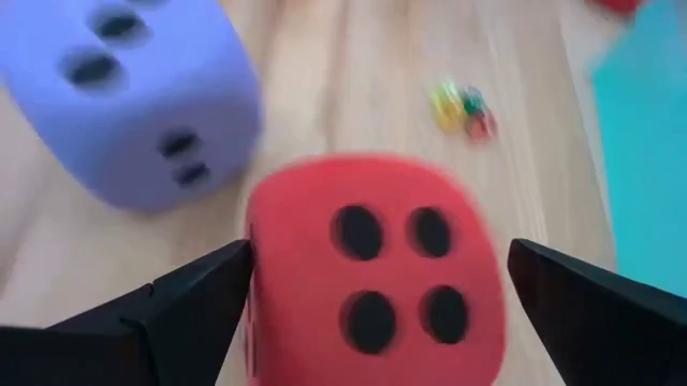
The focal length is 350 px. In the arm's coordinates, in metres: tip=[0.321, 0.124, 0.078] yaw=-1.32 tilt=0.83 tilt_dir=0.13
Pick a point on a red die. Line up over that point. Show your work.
Red die: pixel (370, 272)
Spot straight below the gripper: (379, 255)
Error right in the picture ≈ -0.004 m
Error up in the picture ≈ -0.007 m
Picture right, in the arm's axes = (cos(yaw), sin(yaw)) = (cos(-1.32), sin(-1.32)) = (0.248, -0.969)
Picture up, in the arm's axes = (-sin(yaw), cos(yaw)) = (0.969, 0.248)
Move = error right × picture right + error up × picture up = -0.004 × (0.248, -0.969) + (-0.007) × (0.969, 0.248) = (-0.008, 0.002) m
Target = tip + move = (0.321, 0.124) + (-0.008, 0.002) = (0.313, 0.126) m
Distance to move = √((-0.008)² + 0.002²) = 0.008 m
Lined up before moving (within 0.02 m)? 0.008 < 0.02, so yes
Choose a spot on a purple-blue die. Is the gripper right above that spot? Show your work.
Purple-blue die: pixel (129, 91)
Spot straight below the gripper: (379, 255)
Error right in the picture ≈ -0.086 m
Error up in the picture ≈ 0.053 m
Picture right, in the arm's axes = (cos(yaw), sin(yaw)) = (cos(-1.32), sin(-1.32)) = (0.248, -0.969)
Picture up, in the arm's axes = (-sin(yaw), cos(yaw)) = (0.969, 0.248)
Move = error right × picture right + error up × picture up = -0.086 × (0.248, -0.969) + 0.053 × (0.969, 0.248) = (0.030, 0.096) m
Target = tip + move = (0.321, 0.124) + (0.030, 0.096) = (0.351, 0.220) m
Distance to move = √(0.030² + 0.096²) = 0.101 m
Lined up (within 0.02 m)? 0.101 ≥ 0.02, so no
